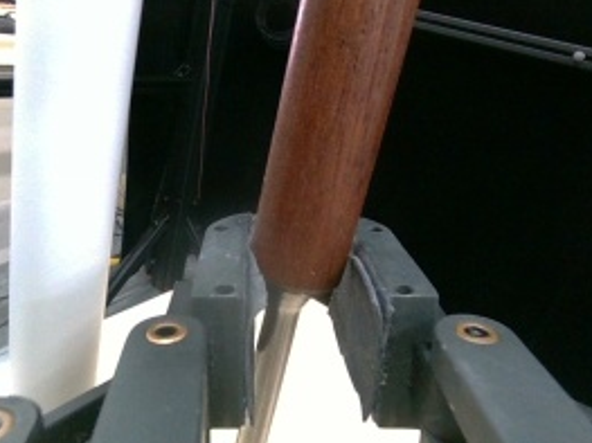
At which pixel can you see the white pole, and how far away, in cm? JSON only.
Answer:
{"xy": [68, 169], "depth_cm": 7.7}

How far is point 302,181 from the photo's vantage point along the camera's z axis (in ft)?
0.277

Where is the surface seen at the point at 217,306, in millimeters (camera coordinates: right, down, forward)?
(-13, 14, 77)

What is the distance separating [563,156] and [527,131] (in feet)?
0.293

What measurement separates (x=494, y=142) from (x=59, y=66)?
3.938ft

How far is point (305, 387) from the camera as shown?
0.496 metres

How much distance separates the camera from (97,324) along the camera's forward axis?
0.097 metres

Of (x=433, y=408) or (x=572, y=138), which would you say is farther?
(x=572, y=138)

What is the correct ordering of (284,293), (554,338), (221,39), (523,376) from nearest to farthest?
(523,376)
(284,293)
(554,338)
(221,39)

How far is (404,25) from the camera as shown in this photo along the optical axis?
0.078 m

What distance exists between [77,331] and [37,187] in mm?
31

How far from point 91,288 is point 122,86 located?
0.127 ft

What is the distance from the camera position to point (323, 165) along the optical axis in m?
0.083

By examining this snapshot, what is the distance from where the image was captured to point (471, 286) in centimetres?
127.0

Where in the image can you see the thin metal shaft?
(259, 405)

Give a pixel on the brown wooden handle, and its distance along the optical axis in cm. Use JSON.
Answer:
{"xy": [338, 124], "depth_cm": 8.1}

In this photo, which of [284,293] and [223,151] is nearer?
[284,293]

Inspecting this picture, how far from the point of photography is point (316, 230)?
0.087 meters

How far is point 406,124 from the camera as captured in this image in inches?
48.94

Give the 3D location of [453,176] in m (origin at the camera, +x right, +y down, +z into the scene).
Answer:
(0.376, -0.108, 1.221)
